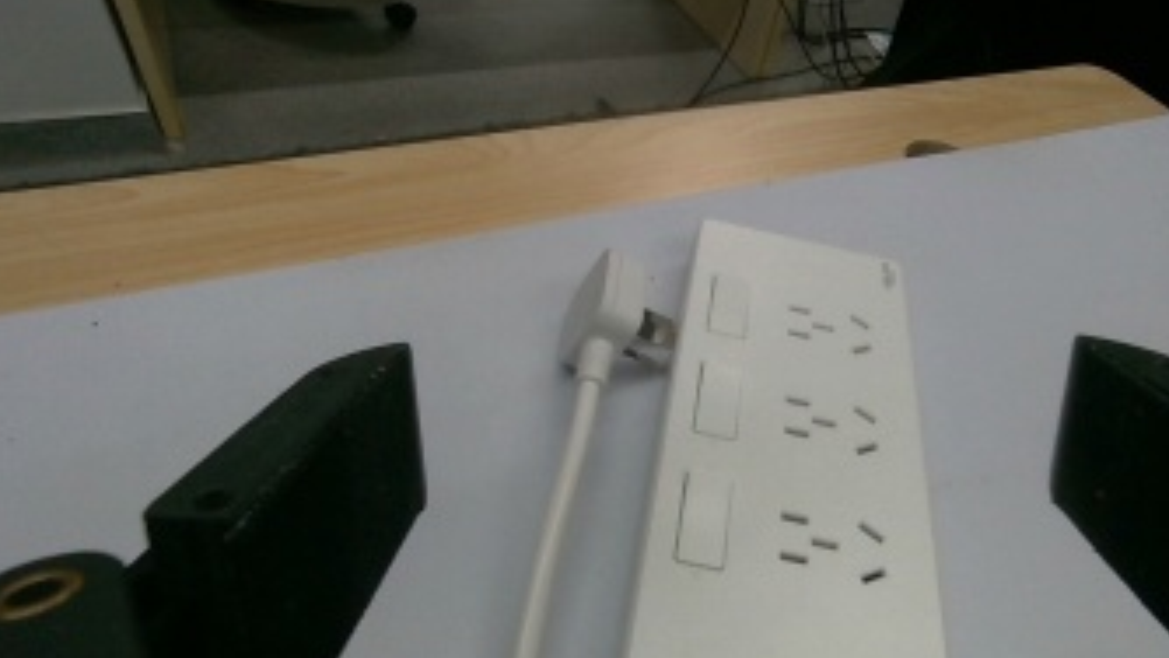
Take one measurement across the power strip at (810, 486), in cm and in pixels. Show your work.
True size ≈ 8.7 cm
Endpoints: (652, 486), (925, 486)
Size in the image = 925 − 652 = 273 px
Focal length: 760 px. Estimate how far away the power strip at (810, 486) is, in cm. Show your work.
Depth = focal length × true size / size in the image = 760 × 8.7 / 273 = 24.2 cm
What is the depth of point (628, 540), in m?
0.237
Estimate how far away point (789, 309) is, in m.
0.282
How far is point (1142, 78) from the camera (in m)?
1.013
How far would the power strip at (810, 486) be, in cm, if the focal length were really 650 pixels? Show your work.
Depth = focal length × true size / size in the image = 650 × 8.7 / 273 = 20.7 cm
